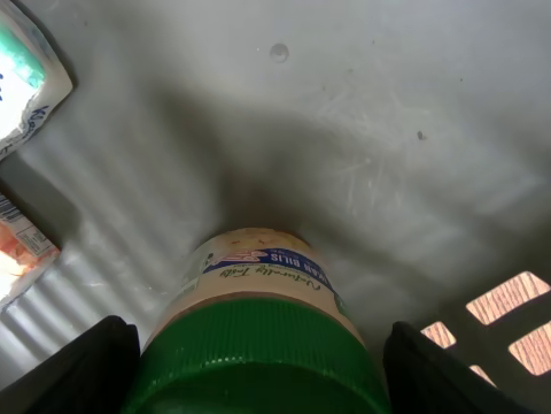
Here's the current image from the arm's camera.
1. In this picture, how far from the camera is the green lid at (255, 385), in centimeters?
6.7cm.
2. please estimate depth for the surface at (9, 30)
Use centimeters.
11.2cm.
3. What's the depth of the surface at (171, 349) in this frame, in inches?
3.0in.
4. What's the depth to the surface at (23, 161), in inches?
5.5in.
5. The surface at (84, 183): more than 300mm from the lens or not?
No.
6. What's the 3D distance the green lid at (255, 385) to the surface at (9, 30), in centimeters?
12.7cm.
